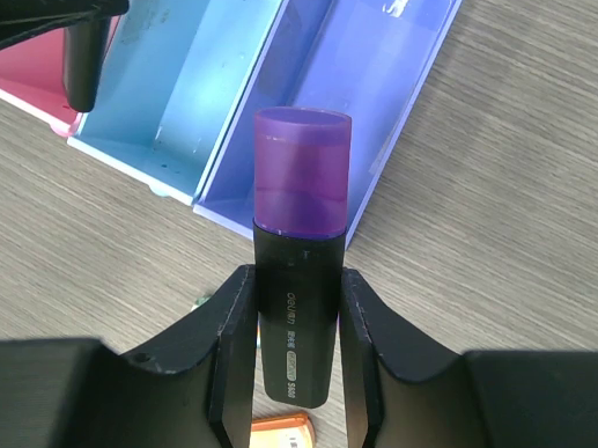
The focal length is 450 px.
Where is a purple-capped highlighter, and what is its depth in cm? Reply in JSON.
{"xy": [301, 195], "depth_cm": 11.8}
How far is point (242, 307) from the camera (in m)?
0.105
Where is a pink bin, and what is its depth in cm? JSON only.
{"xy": [21, 73], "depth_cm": 27.6}
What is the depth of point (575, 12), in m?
0.251
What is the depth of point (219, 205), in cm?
23.0
